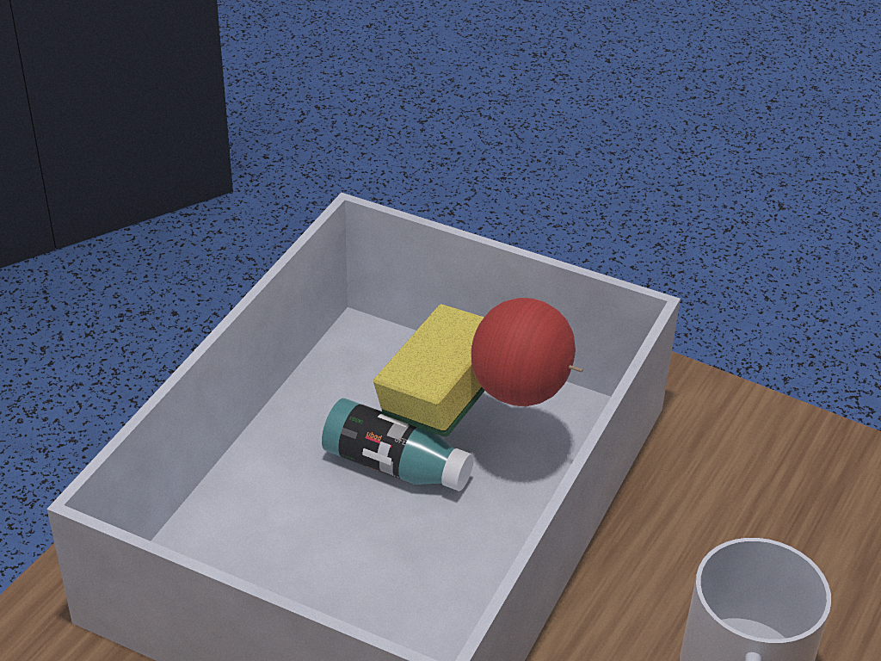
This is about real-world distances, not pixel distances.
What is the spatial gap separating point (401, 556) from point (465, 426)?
0.146 metres

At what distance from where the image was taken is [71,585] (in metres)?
1.040

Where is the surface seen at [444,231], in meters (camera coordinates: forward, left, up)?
(1.230, -0.003, 0.080)

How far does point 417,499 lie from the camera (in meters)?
1.165

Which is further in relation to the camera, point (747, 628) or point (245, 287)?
point (245, 287)

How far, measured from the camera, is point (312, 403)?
1.243 metres

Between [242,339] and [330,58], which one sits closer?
[242,339]

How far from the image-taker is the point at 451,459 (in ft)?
3.765

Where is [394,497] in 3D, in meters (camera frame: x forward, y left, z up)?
(1.166, 0.036, -0.129)

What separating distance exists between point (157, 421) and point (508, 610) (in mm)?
295

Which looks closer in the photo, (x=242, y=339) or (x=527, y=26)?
(x=242, y=339)

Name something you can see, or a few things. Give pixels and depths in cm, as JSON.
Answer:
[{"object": "bottle", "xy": [394, 447], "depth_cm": 115.3}]

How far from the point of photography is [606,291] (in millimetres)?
1191

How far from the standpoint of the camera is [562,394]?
1.257 metres

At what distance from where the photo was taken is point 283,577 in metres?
1.104

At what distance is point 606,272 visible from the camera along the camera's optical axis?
2.612 metres

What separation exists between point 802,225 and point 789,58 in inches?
23.05

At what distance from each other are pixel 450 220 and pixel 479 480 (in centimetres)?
156.5
